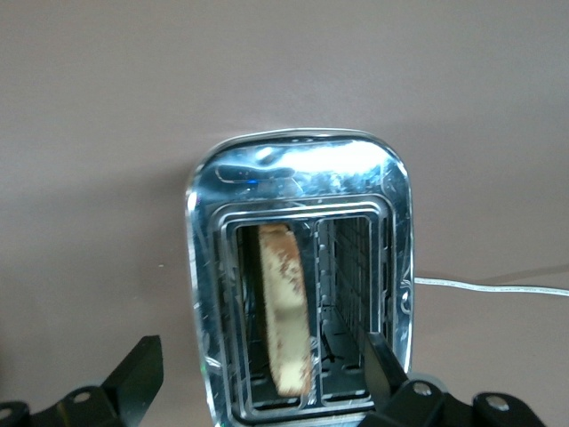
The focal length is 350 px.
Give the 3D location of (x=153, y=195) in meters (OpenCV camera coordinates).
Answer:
(-0.151, -0.022, 0.389)

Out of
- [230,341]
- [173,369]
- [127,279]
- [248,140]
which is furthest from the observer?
[173,369]

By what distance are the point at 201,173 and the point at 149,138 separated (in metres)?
0.198

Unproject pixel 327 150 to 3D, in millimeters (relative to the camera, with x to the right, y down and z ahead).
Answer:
(26, -41, 218)

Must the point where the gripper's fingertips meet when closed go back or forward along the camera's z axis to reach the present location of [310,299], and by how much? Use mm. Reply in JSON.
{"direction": "forward", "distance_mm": 76}

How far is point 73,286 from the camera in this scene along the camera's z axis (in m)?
0.401

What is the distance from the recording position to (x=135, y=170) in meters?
0.383

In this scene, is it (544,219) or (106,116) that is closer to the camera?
(106,116)

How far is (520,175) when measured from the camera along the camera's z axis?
42.3 centimetres

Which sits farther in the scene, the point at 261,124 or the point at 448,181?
the point at 448,181

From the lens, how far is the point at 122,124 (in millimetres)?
372

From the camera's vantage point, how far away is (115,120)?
371mm

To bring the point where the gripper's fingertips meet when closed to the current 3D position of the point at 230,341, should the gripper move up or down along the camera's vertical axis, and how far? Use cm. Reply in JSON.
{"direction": "down", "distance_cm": 2.8}

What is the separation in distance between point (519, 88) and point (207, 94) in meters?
0.363

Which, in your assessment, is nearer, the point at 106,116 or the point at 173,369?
the point at 106,116

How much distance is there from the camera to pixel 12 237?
0.384m

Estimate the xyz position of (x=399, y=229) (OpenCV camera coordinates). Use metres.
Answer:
(0.076, 0.009, 0.230)

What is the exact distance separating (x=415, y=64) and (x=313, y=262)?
285 millimetres

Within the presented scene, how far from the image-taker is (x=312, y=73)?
0.380 m

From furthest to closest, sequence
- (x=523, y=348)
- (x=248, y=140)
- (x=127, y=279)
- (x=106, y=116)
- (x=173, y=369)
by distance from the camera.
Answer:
(x=523, y=348)
(x=173, y=369)
(x=127, y=279)
(x=106, y=116)
(x=248, y=140)

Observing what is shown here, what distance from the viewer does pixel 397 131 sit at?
0.400 metres

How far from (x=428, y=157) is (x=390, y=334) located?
243 millimetres

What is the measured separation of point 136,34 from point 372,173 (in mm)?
300

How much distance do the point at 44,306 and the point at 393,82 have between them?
1.582ft

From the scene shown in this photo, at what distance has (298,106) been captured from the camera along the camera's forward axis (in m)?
0.385

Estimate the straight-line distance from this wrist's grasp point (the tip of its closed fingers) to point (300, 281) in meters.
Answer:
0.064

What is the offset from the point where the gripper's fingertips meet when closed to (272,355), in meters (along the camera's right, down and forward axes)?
(0.001, 0.035, 0.068)
